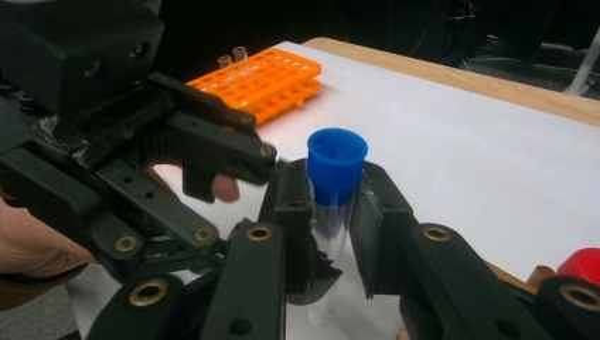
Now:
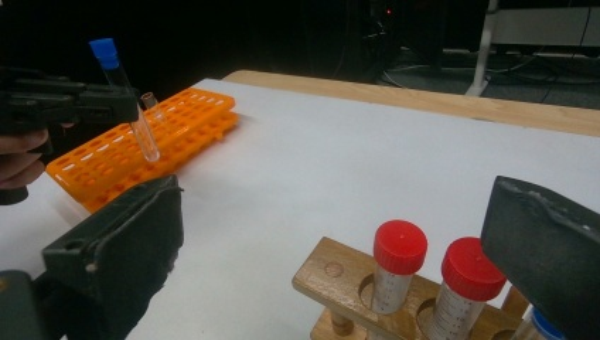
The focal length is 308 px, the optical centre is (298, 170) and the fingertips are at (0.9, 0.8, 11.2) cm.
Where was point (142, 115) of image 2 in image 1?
[230, 67]
